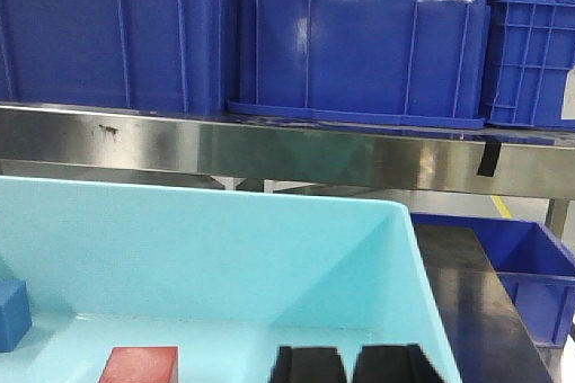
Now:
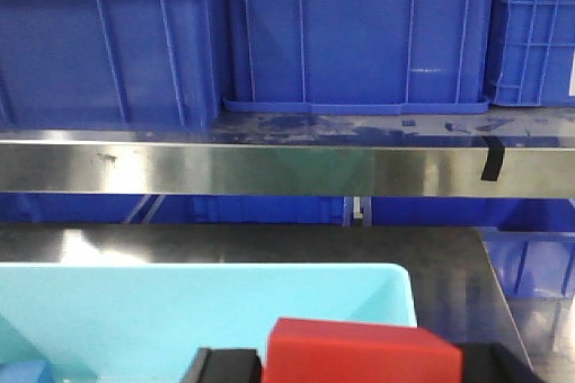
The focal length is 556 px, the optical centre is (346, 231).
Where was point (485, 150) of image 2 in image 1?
[482, 144]
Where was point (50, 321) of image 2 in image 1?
[33, 244]
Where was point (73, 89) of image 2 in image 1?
[82, 69]
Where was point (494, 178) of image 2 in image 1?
[490, 174]
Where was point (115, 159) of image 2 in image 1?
[116, 132]
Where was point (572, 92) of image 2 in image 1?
[564, 116]
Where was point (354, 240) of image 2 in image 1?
hidden
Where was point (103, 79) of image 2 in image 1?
[112, 60]
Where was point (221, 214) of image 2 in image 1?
hidden
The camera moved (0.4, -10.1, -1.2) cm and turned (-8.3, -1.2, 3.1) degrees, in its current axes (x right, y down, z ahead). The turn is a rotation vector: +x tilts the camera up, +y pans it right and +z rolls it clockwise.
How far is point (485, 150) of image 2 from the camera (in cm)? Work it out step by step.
Same point in image 1: (482, 144)
Lens distortion: small
Corrected for the turn = (482, 144) rotated by (8.3, 1.2, -3.1) degrees = (492, 50)
Disparity in y = 50 - 150 = -100 px
Pixels from centre = 50 - 231 = -181 px
Depth = (focal length * move down - pixels from centre * move ahead) / disparity = (556 * (-10.1) - (-181) * (-1.2)) / (-100) = (-5615.6 - 217.2) / (-100) = -5832.8 / (-100) = 58.3 cm
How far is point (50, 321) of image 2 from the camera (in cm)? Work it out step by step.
Same point in image 1: (33, 244)
Lens distortion: small
Corrected for the turn = (33, 244) rotated by (8.3, 1.2, -3.1) degrees = (46, 180)
Disparity in y = 180 - 321 = -141 px
Pixels from centre = 180 - 231 = -51 px
Depth = (focal length * move down - pixels from centre * move ahead) / disparity = (556 * (-10.1) - (-51) * (-1.2)) / (-141) = (-5615.6 - 61.2) / (-141) = -5676.8 / (-141) = 40.3 cm
